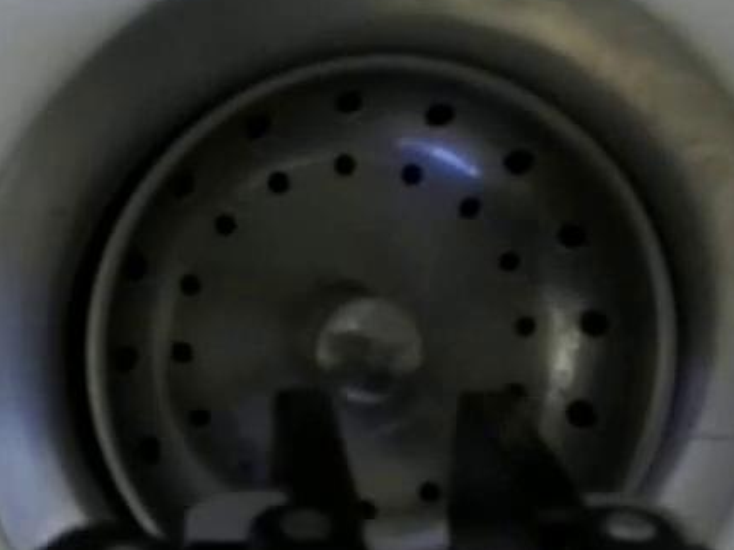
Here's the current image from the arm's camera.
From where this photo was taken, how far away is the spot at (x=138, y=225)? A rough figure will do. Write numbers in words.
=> sixteen centimetres
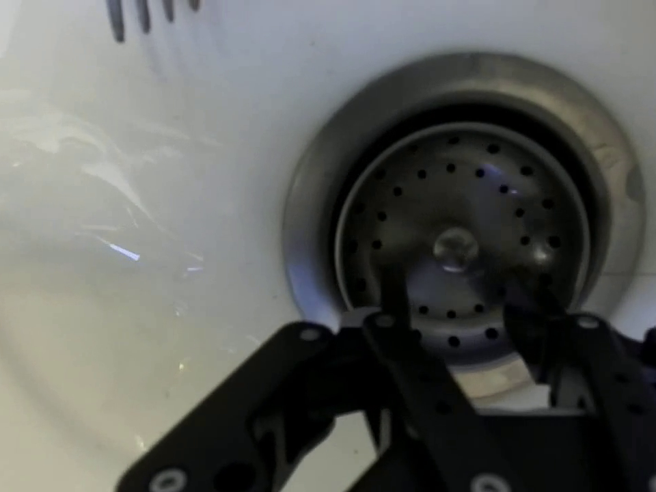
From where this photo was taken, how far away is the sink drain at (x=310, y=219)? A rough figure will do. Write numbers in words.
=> fifteen centimetres
